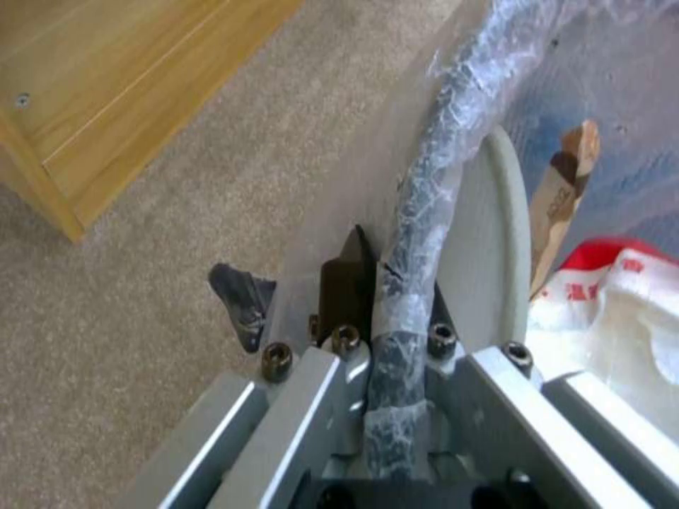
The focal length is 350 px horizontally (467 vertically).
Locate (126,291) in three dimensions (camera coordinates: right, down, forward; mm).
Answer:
(-241, 32, 393)

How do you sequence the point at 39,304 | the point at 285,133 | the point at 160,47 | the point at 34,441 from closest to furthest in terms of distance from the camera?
1. the point at 34,441
2. the point at 39,304
3. the point at 160,47
4. the point at 285,133

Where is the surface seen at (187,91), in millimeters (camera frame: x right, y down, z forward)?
(-209, -169, 477)

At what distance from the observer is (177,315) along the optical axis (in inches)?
15.38

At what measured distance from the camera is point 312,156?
20.11 inches

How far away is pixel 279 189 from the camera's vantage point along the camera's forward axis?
48.1cm

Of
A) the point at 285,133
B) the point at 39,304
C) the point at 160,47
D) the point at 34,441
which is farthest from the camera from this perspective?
the point at 285,133

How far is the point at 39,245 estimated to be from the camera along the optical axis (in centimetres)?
39.9

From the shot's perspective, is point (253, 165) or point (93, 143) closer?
point (93, 143)

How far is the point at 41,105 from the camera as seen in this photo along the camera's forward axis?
362 mm

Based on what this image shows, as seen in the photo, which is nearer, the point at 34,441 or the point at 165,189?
the point at 34,441

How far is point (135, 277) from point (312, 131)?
0.935ft

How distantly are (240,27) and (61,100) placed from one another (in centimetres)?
25.3

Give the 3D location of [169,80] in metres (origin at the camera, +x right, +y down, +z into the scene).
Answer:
(-0.216, -0.167, 0.442)

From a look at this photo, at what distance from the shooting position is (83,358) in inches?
14.11

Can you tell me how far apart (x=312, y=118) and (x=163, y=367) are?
0.336 metres

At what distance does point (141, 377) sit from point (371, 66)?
490 mm

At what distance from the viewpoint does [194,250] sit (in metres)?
0.426

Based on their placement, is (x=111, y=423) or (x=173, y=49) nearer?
(x=111, y=423)

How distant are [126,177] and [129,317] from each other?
143mm

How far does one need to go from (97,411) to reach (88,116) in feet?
0.760

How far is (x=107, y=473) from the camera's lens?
1.055ft

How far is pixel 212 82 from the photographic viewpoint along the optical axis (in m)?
0.516
